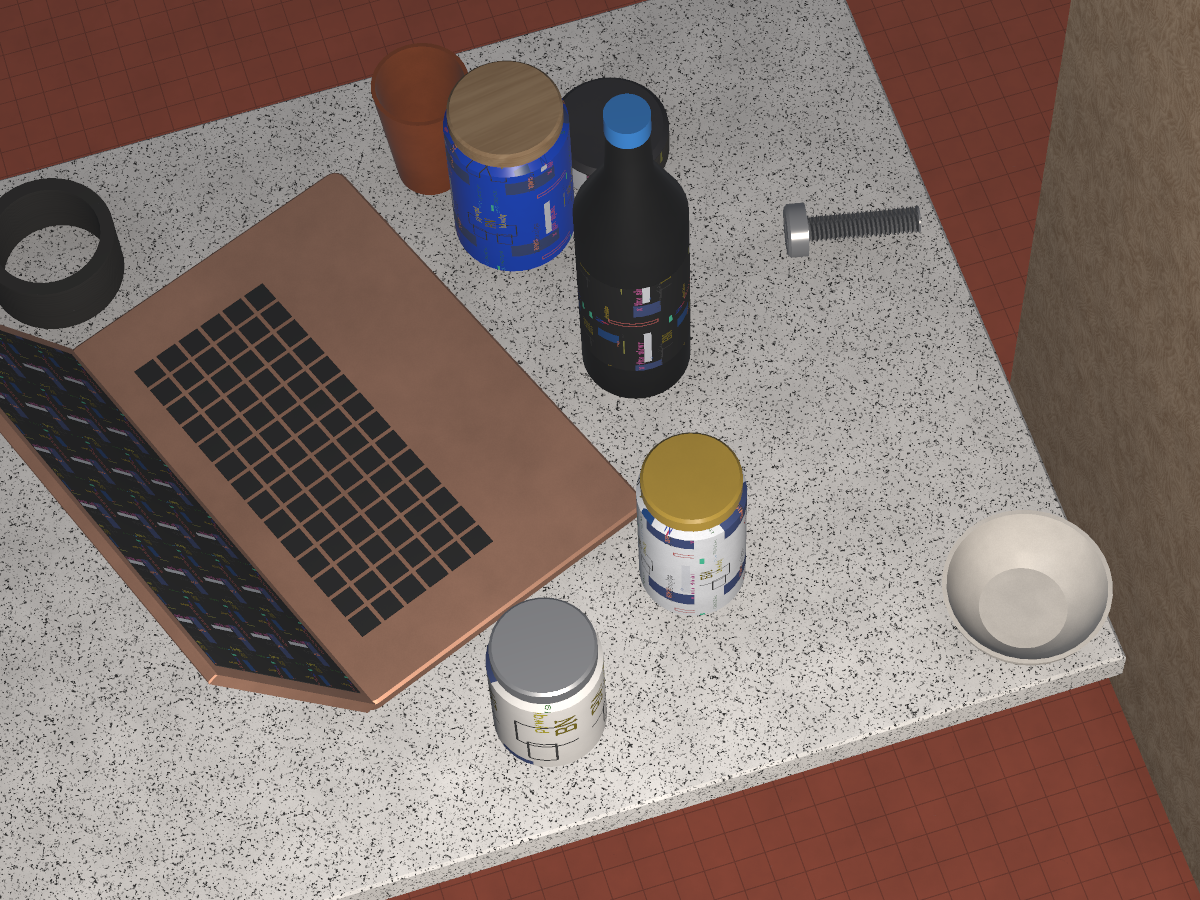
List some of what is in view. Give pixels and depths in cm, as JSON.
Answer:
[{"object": "laptop", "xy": [311, 458], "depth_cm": 236.0}, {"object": "cup", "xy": [417, 111], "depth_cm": 245.9}]

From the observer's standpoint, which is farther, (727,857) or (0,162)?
(0,162)

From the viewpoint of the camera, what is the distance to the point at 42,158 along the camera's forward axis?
3.57m

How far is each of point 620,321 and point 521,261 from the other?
15.1cm

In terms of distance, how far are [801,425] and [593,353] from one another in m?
0.15

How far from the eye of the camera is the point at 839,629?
90.64 inches

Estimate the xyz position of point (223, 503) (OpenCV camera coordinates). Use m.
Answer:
(-0.256, 0.036, 2.346)

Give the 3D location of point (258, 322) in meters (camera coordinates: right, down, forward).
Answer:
(-0.239, -0.089, 2.410)

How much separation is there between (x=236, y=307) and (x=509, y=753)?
387 mm

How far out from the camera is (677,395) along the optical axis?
7.836 ft

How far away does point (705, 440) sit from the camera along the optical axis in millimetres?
2213

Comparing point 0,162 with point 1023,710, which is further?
point 0,162

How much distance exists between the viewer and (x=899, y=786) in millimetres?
3216

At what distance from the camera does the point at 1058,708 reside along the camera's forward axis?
10.656 feet

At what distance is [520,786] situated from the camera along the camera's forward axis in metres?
2.26

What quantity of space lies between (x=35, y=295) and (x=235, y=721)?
0.34 meters

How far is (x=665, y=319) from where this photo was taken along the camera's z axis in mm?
2303

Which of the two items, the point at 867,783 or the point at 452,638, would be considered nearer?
the point at 452,638
